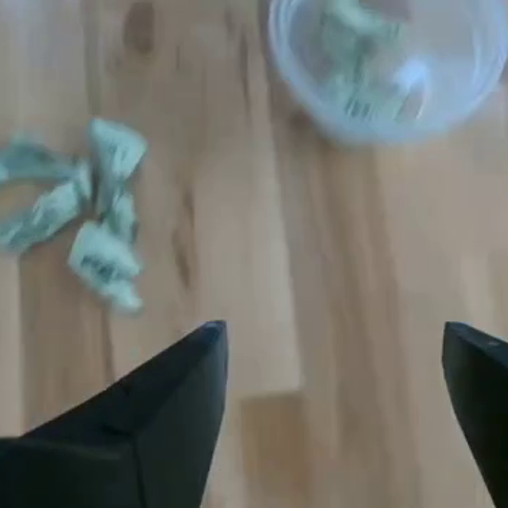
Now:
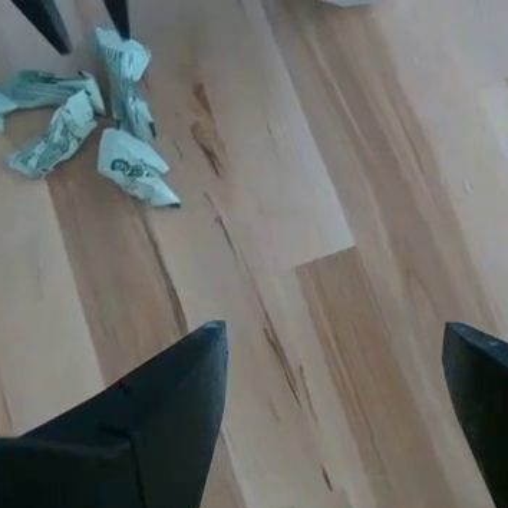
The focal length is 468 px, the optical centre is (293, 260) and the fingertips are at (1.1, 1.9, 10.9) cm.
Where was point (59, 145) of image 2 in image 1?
[38, 227]
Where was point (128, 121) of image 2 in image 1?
[111, 216]
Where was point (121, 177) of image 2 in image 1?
[90, 273]
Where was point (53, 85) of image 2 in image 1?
[46, 166]
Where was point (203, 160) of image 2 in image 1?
[175, 267]
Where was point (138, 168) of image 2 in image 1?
[108, 268]
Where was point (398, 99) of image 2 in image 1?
[380, 245]
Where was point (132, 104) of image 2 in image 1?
[117, 201]
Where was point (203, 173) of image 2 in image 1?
[172, 280]
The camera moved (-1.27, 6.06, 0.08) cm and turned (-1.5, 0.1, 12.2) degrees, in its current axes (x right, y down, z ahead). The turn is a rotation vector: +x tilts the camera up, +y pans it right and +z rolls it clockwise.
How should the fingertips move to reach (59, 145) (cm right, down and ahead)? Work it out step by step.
Same point in image 1: (38, 227)
Lens distortion: small
With the camera's turn undone = (38, 227) rotated by (1.5, -0.1, -12.2) degrees = (34, 270)
Shift in y = 270 - 145 = 125 px
Pixels from centre = 270 - 260 = 10 px
Depth = (focal length * move down - pixels from centre * move ahead) / shift = (468 * 6.06 - 10 * 0.08) / 125 = (2836.08 - 0.8) / 125 = 2835.28 / 125 = 22.7 cm
Right of the camera ≈ -11.5 cm
Down from the camera ≈ -5.6 cm
From the fingertips = (right, down, depth) - fingertips = (-11.5, -5.6, 22.7) - (1.1, 1.9, 10.9) = (-12.6, -7.5, 11.8) cm
Is that point where the fingertips would close? no
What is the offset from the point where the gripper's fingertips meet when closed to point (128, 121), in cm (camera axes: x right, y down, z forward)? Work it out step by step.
Same point in image 1: (111, 216)
Lens distortion: small
With the camera's turn undone = (111, 216) rotated by (1.5, -0.1, -12.2) degrees = (103, 243)
Shift in y = 243 - 121 = 122 px
Pixels from centre = 243 - 260 = -17 px
Depth = (focal length * move down - pixels from centre * move ahead) / shift = (468 * 6.06 - (-17) * 0.08) / 122 = (2836.08 - (-1.36)) / 122 = 2837.44 / 122 = 23.3 cm
Right of the camera = (x - centre x) * depth / focal length = (128 - 293) * 23.3 / 468 = -8.2 cm
Down from the camera = (y - centre y) * depth / focal length = (121 - 260) * 23.3 / 468 = -6.9 cm
From the fingertips = (right, down, depth) - fingertips = (-8.2, -6.9, 23.3) - (1.1, 1.9, 10.9) = (-9.3, -8.8, 12.4) cm
Is that point where the fingertips would close? no
